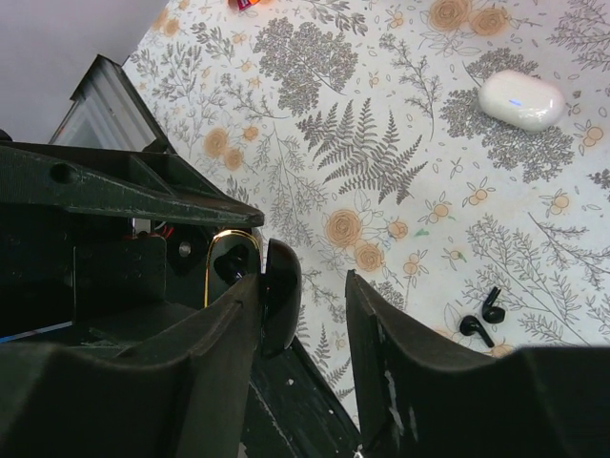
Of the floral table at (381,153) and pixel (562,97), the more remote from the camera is the floral table at (381,153).
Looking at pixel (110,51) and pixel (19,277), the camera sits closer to pixel (19,277).
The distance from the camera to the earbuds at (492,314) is 30.8 cm.
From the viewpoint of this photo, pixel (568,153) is 30.6 cm away.
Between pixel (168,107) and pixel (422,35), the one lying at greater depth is pixel (168,107).
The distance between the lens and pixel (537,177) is 31.5 cm.
